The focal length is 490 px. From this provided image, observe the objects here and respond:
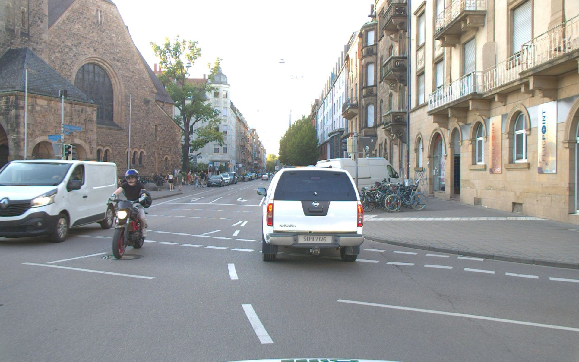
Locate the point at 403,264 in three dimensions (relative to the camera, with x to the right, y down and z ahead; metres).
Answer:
(2.03, 1.53, 9.11)

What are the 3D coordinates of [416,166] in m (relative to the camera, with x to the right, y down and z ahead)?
(7.84, -0.72, 31.10)

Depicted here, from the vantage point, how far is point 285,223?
325 inches

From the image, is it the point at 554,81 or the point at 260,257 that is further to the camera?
the point at 554,81

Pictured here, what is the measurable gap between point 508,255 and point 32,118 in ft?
111

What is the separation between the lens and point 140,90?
55.0 meters

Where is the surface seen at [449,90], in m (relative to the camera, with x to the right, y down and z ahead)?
(7.25, -3.88, 22.71)

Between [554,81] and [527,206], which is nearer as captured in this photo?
[554,81]

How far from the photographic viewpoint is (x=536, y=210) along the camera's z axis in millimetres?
16831

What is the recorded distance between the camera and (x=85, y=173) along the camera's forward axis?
13655 mm

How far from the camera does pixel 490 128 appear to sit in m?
20.3

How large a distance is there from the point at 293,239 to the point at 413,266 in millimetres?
2463

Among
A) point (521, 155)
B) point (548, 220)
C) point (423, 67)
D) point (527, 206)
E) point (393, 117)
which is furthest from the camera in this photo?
point (393, 117)

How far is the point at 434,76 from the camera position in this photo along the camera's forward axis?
1106 inches

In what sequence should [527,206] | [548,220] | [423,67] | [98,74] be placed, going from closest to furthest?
1. [548,220]
2. [527,206]
3. [423,67]
4. [98,74]

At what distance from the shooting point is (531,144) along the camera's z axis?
17.1 meters

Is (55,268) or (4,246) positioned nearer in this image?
(55,268)

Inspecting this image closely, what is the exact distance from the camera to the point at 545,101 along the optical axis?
1618cm

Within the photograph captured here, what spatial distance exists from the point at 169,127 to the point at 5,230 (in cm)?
5155

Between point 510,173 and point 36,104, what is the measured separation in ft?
103

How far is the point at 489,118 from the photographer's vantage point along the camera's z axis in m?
20.4

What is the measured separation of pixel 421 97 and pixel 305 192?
24686mm

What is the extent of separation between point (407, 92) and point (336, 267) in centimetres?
2640
